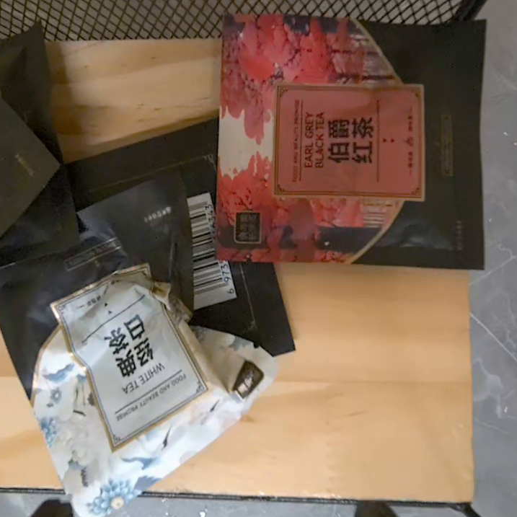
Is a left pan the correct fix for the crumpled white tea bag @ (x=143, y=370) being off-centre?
yes

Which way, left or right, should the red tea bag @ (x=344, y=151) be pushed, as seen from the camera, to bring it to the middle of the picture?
left

